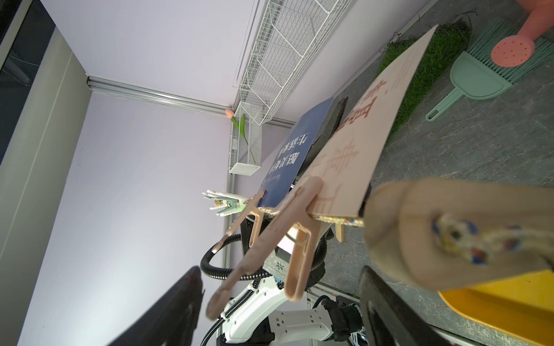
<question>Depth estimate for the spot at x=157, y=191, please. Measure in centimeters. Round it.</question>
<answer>77</answer>
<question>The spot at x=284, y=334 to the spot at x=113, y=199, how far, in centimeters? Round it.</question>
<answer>73</answer>
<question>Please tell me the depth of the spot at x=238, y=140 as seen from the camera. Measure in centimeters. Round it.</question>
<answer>92</answer>
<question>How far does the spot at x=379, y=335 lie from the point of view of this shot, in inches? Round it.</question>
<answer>3</answer>
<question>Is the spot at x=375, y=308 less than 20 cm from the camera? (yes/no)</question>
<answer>Yes</answer>
